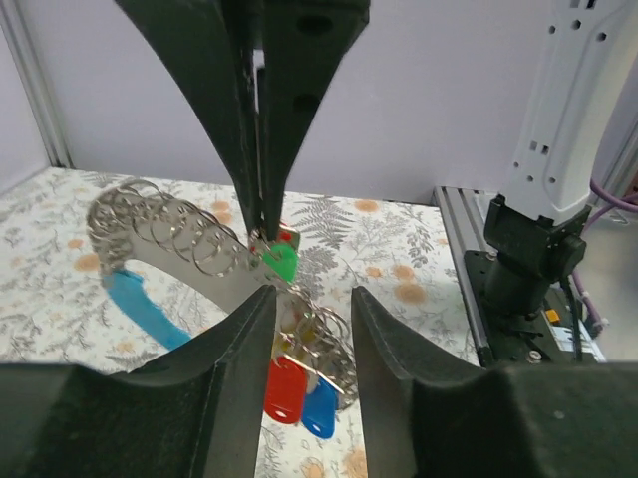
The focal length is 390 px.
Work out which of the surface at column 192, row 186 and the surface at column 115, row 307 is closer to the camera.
The surface at column 115, row 307
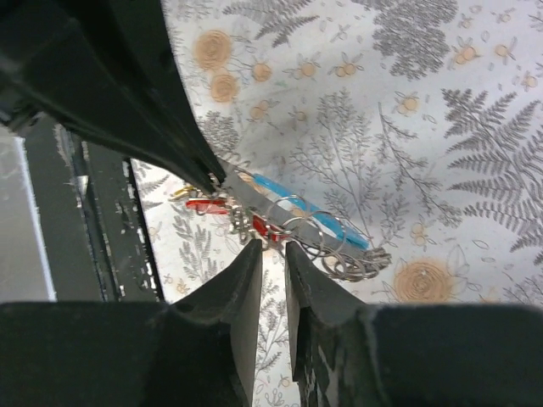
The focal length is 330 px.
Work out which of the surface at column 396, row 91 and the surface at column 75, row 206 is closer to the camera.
The surface at column 396, row 91
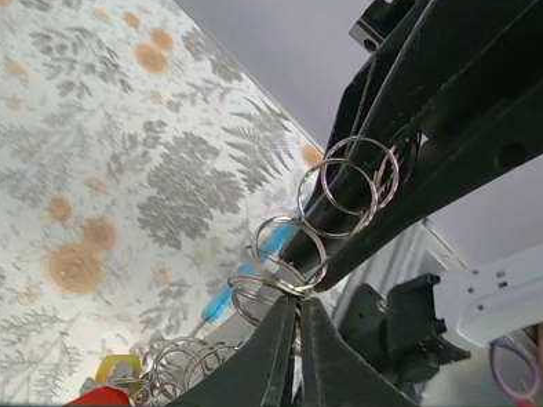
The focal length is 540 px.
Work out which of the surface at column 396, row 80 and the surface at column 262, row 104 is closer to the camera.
The surface at column 396, row 80
